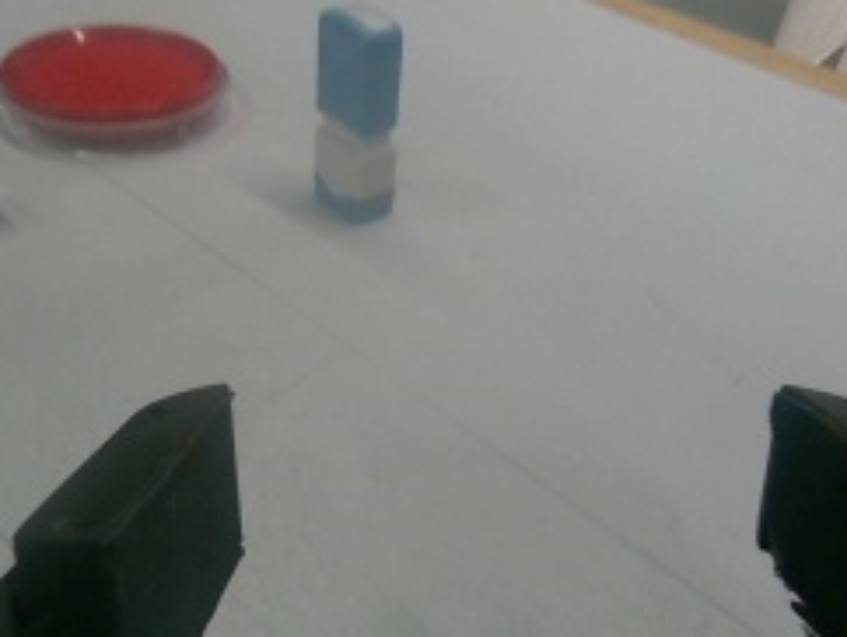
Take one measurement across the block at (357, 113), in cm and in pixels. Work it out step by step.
Real size ≈ 2.4 cm
Edge pixels: (320, 113), (397, 113)
Apparent size = 397 − 320 = 77 px
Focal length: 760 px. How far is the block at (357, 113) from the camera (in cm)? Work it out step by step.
Depth = focal length × real size ÷ apparent size = 760 × 2.4 ÷ 77 = 23.7 cm
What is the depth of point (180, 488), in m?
0.078
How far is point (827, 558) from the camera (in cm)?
8.5
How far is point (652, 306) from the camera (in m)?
0.233
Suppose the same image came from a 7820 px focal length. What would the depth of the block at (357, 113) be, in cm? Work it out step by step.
Depth = focal length × real size ÷ apparent size = 7820 × 2.4 ÷ 77 = 243.7 cm
